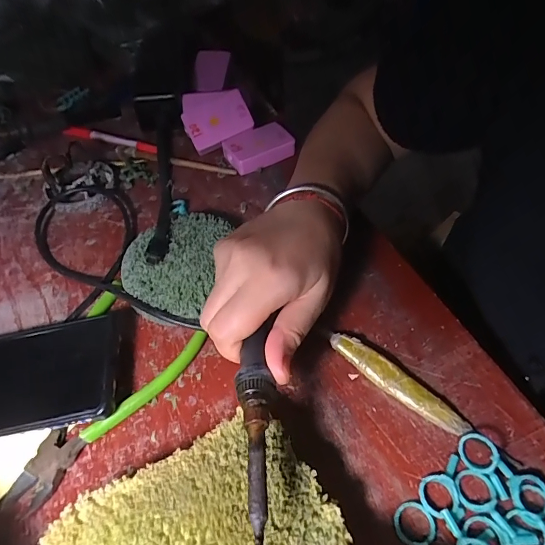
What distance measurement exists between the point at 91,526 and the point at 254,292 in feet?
0.470

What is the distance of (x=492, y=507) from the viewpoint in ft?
0.709

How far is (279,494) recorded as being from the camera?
0.199 meters

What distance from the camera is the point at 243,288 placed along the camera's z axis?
22.6cm

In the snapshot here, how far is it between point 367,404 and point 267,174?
256 millimetres

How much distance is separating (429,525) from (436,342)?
0.118 m

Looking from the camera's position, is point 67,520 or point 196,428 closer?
point 67,520

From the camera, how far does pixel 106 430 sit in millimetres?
254

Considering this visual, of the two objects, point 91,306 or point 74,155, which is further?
point 74,155

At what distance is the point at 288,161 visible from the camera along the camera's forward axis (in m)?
0.428

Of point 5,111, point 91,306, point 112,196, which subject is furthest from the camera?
point 5,111

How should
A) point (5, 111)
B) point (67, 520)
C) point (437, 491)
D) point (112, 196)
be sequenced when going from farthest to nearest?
1. point (5, 111)
2. point (112, 196)
3. point (437, 491)
4. point (67, 520)

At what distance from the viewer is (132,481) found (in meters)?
0.204

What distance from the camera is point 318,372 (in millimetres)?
276

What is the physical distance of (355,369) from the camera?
10.86 inches

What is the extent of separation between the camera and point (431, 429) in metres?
0.250

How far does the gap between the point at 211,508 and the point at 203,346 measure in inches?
4.58

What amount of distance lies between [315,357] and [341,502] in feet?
0.301

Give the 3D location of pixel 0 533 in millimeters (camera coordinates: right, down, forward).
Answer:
(-156, 150, 225)

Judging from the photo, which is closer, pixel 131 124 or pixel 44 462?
pixel 44 462

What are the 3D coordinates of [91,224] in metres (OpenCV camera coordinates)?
(-0.175, -0.046, 0.379)

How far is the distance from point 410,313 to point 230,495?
184 mm

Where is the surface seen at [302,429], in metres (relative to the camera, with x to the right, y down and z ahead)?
(0.020, 0.102, 0.253)
